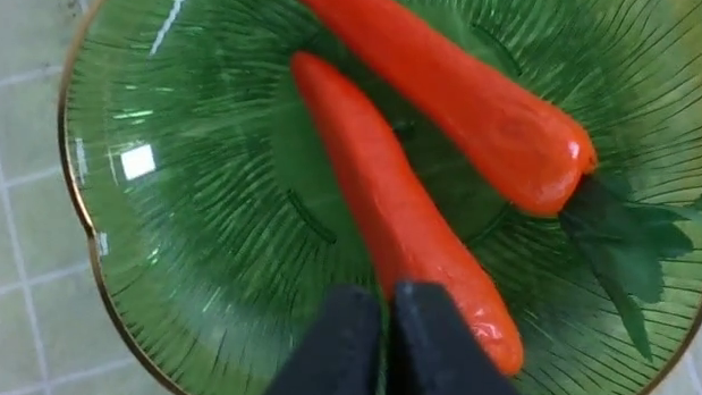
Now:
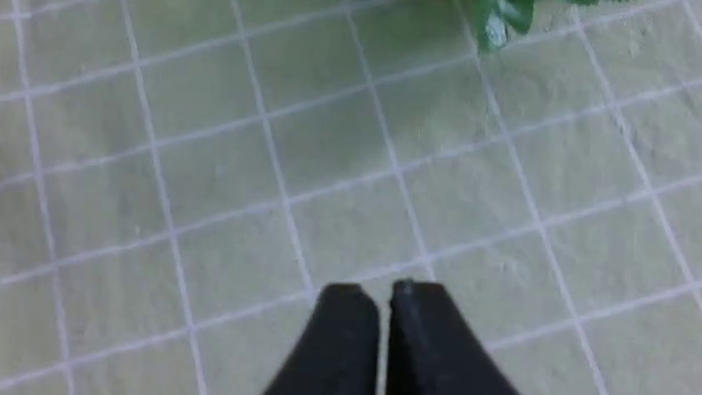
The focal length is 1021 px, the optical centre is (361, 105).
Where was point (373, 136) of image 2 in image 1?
out of view
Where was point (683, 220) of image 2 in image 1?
out of view
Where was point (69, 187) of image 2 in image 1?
out of view
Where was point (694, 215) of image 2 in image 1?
out of view
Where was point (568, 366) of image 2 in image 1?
out of view
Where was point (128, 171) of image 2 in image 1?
out of view
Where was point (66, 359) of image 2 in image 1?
out of view
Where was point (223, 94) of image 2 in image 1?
out of view
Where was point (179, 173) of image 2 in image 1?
out of view
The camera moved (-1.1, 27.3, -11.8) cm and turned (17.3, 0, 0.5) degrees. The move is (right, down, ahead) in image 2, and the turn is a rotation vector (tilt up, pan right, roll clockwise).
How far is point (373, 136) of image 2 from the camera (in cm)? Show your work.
Same point in image 1: out of view, so can't triangulate
Depth by eye ≈ 42.6 cm
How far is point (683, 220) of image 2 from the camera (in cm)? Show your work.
Same point in image 1: out of view, so can't triangulate
Depth by eye ≈ 40.8 cm
